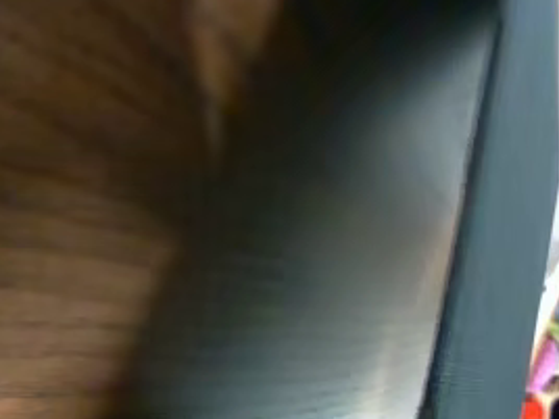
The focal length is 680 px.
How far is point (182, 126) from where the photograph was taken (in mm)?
124

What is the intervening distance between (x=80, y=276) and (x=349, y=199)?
0.349ft

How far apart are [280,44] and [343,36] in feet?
0.090

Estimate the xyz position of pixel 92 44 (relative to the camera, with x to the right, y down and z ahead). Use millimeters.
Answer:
(-27, -24, 99)

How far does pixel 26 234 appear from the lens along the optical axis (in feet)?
0.337

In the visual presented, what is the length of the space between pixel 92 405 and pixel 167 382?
0.024 metres

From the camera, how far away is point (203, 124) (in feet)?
0.423

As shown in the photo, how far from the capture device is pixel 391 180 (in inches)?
9.19

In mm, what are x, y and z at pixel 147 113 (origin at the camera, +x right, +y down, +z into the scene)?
(-22, -16, 115)

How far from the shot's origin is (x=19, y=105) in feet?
0.303

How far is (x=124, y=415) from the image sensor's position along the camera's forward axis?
0.476 ft

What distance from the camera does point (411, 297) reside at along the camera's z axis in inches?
12.49

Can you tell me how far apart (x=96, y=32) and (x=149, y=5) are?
1.1 centimetres

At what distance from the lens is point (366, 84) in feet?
0.604

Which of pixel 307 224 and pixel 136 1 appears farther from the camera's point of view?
pixel 307 224

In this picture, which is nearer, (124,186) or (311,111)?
(124,186)

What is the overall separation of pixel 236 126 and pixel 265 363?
0.089 meters

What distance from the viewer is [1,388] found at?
111mm

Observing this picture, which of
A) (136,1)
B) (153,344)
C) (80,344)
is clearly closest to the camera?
(136,1)

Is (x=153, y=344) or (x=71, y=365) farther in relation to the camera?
(x=153, y=344)

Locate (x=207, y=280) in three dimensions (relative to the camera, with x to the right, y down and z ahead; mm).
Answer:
(-16, 16, 154)

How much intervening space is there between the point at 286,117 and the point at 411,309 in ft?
0.636

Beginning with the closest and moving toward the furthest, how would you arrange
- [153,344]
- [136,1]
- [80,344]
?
[136,1] → [80,344] → [153,344]
